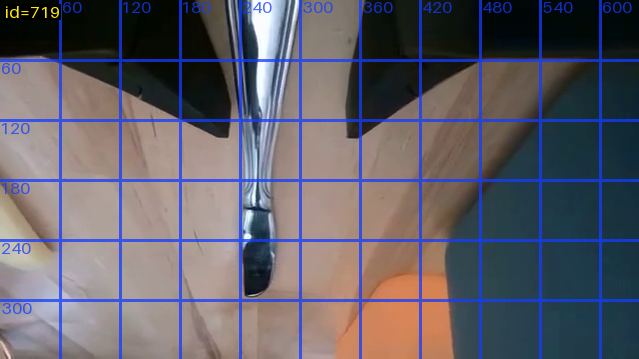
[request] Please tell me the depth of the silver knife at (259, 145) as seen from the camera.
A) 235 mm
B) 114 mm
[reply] B
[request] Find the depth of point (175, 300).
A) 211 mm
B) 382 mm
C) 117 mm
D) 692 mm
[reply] A
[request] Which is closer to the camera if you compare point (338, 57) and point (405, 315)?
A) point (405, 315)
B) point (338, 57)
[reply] B
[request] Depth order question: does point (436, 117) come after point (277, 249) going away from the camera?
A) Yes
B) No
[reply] B
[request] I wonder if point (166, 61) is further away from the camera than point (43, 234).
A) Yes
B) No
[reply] B
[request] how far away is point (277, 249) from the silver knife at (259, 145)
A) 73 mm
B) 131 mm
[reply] A
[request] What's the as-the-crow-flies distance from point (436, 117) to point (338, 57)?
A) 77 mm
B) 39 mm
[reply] B
